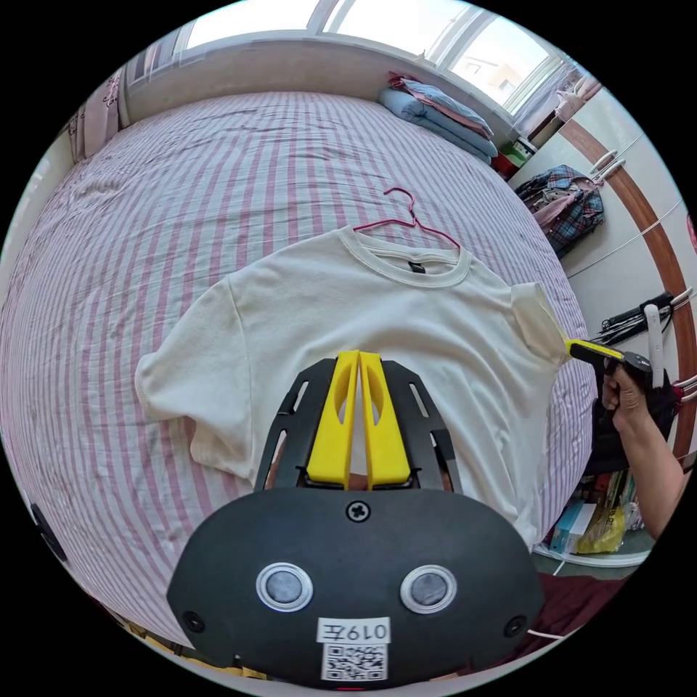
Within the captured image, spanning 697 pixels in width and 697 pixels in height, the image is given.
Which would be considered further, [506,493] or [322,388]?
[506,493]

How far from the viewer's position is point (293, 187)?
0.228 meters

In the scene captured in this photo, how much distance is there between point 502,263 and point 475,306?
0.619 ft

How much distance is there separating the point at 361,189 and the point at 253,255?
7.84 inches

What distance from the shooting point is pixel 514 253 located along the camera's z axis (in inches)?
14.03

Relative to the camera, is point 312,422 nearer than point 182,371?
Yes

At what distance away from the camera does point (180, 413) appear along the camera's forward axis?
0.117 m

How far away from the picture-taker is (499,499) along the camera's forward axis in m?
0.180

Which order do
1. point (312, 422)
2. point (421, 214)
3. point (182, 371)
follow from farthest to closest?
point (421, 214) → point (182, 371) → point (312, 422)

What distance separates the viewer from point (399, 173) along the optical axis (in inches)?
11.83

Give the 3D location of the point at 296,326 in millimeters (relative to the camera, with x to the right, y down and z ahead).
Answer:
(-50, -24, 183)

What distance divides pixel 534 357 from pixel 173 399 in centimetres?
46.2

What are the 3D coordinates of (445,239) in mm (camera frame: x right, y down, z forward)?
(151, -179, 277)

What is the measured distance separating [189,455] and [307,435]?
0.154 meters

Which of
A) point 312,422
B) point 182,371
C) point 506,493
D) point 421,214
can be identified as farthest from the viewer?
point 421,214

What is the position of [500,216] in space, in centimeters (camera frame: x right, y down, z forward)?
(40.9, -37.1, 39.3)

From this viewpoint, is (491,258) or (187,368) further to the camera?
(491,258)

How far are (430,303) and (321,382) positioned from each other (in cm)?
18.2

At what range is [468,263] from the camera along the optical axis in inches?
10.54

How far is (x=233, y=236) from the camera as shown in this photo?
0.192 meters

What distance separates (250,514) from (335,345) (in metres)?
0.154

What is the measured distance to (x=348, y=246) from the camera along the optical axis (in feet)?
0.716

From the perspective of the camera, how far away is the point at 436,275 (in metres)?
0.240
